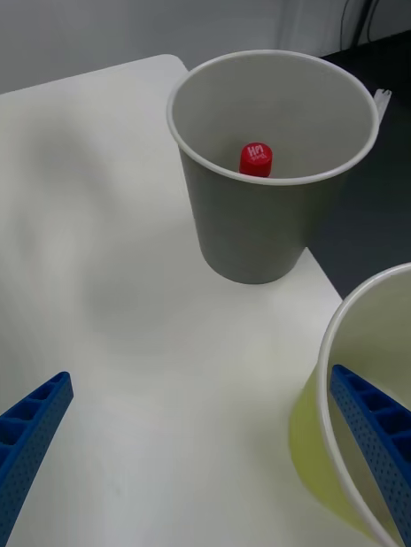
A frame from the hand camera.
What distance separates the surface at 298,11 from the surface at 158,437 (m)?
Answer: 2.15
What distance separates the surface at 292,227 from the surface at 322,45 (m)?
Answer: 2.19
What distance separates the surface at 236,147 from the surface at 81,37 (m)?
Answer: 1.41
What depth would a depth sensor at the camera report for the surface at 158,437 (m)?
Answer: 0.41
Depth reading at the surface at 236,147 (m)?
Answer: 0.49
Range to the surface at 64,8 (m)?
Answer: 1.37
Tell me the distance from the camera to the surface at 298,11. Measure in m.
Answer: 1.80
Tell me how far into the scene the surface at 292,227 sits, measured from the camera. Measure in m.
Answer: 0.37
